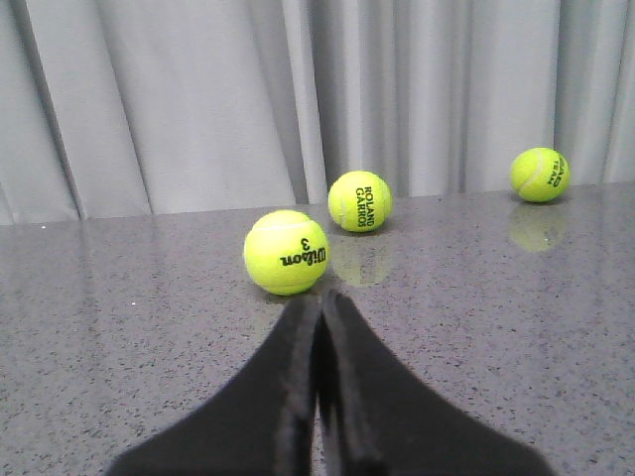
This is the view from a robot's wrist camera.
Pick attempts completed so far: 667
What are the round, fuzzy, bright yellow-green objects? Tennis balls
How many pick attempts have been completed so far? So far, 667 pick attempts have been completed.
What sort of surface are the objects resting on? A speckled, shiny grey stone-like countertop
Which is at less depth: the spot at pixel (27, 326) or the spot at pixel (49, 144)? spot at pixel (27, 326)
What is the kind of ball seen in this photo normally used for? It is normally hit back and forth with rackets in a game of tennis.
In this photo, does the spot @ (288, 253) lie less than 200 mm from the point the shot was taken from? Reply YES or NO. NO.
